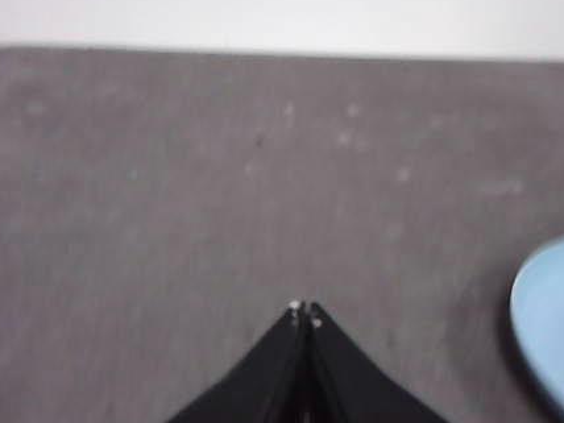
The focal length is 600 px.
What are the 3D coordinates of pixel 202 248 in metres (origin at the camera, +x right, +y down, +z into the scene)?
(-0.051, 0.023, 0.383)

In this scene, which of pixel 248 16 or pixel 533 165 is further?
pixel 248 16

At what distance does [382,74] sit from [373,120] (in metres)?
0.146

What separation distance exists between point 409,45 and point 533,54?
6.62 inches

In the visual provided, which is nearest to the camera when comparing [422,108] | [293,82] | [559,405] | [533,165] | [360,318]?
[559,405]

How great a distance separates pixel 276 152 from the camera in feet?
1.671

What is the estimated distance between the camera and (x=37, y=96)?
0.599 metres

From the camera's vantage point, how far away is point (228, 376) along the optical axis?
0.320 ft

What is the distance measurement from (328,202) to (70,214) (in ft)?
0.591

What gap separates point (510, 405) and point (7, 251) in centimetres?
29.9

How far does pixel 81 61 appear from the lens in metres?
0.701

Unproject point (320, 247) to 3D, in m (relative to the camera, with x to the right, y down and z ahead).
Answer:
(0.025, 0.023, 0.388)

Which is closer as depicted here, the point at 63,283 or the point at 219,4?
the point at 63,283

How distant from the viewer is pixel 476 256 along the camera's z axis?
1.261 ft

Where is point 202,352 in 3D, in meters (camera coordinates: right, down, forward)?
(-0.040, 0.071, 0.305)

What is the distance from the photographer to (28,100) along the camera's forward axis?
0.590 metres

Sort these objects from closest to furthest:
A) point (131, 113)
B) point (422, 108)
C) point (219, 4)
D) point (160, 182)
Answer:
point (160, 182)
point (131, 113)
point (422, 108)
point (219, 4)

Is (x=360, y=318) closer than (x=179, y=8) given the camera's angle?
Yes

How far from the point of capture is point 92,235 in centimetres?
39.2

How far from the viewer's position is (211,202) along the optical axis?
0.434 metres

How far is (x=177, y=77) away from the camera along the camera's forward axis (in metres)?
0.666

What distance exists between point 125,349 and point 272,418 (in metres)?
0.236

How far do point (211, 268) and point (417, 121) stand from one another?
0.301 meters
